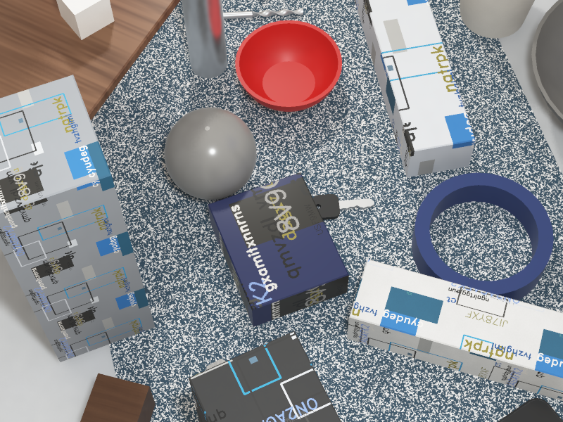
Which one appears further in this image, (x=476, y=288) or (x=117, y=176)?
(x=117, y=176)

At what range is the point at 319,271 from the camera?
744 millimetres

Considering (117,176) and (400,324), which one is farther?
(117,176)

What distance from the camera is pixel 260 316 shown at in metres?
0.746

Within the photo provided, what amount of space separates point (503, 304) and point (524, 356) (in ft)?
0.125

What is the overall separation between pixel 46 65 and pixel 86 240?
12.9cm

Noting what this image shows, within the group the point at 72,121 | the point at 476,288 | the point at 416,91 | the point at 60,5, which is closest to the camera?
the point at 72,121

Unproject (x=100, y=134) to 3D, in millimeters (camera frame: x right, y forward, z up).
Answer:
(-139, 836, 59)

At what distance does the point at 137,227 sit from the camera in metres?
0.797

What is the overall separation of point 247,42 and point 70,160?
0.958 feet

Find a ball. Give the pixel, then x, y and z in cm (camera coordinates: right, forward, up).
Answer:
(210,153), at (-4.9, 75.4, 4.0)

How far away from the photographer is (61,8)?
2.268ft

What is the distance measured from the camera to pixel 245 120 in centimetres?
84.1

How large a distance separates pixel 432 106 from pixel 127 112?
23.5cm

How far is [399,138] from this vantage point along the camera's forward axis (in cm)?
81.5

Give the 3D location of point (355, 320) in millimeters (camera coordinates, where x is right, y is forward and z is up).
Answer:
(49, 720, -72)

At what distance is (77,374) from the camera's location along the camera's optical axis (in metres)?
0.744

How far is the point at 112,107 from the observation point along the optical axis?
2.782ft
